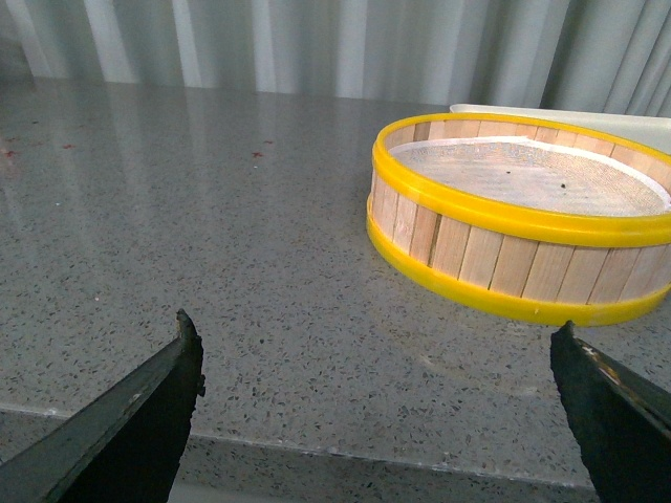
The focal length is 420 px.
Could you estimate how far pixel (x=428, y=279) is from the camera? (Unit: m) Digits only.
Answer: 0.253
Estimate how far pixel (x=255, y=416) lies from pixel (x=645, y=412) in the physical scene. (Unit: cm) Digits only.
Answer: 14.1
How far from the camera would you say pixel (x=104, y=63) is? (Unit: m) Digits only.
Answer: 0.757
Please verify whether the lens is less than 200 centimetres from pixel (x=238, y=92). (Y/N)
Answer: Y.
